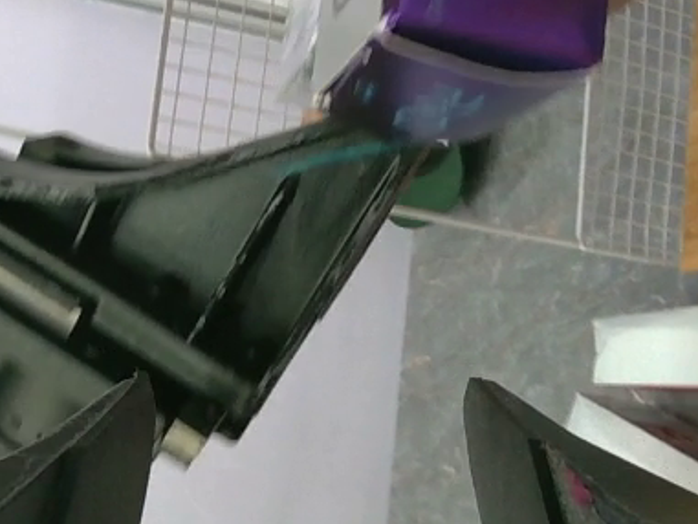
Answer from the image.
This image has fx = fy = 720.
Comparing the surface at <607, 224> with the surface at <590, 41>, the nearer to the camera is the surface at <590, 41>.
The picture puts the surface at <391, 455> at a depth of eighty-five centimetres.
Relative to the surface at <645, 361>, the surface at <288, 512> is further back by forty-five centimetres.
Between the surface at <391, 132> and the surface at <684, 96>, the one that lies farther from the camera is the surface at <684, 96>.
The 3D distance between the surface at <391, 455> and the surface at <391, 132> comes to seventy-four centimetres.
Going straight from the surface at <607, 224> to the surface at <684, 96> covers ten centimetres.
